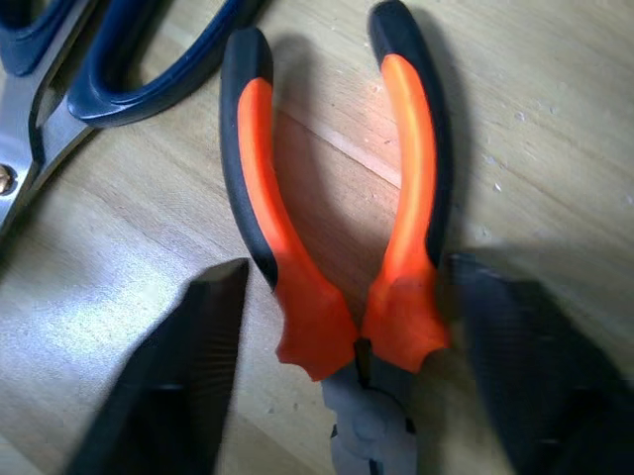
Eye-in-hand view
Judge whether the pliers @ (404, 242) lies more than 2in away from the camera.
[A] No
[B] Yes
[B] Yes
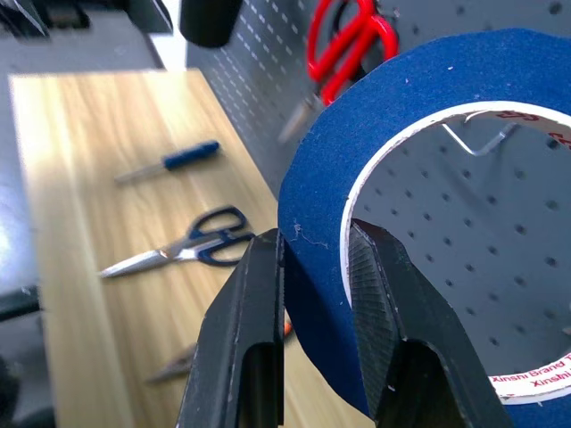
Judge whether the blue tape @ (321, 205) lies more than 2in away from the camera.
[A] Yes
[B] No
[A] Yes
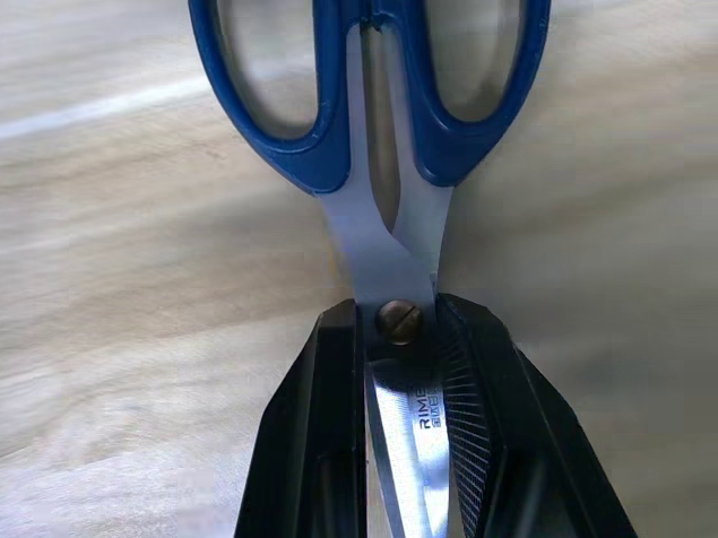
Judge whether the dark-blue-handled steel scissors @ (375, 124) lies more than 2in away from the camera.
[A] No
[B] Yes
[B] Yes
